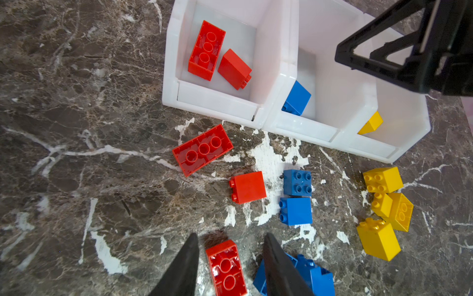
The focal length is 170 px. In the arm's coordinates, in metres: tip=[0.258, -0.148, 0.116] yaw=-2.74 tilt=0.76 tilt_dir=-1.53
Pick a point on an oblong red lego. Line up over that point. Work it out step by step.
Oblong red lego: pixel (227, 269)
Going straight down, the gripper lands at: (199, 216)
Gap right in the image ≈ 0.028 m
Gap up in the image ≈ -0.049 m
Image right, in the arm's axes = (cos(yaw), sin(yaw)) = (cos(-2.74), sin(-2.74)) = (-0.920, -0.391)
Image up, in the arm's axes = (-sin(yaw), cos(yaw)) = (0.391, -0.920)
Move = gap right × image right + gap up × image up = 0.028 × (-0.920, -0.391) + (-0.049) × (0.391, -0.920) = (-0.045, 0.034) m
Goal = tip + move = (0.258, -0.148) + (-0.045, 0.034) = (0.213, -0.114) m
Distance to move = √((-0.045)² + 0.034²) = 0.056 m
Already lined up (within 0.02 m)? 0.056 ≥ 0.02, so no
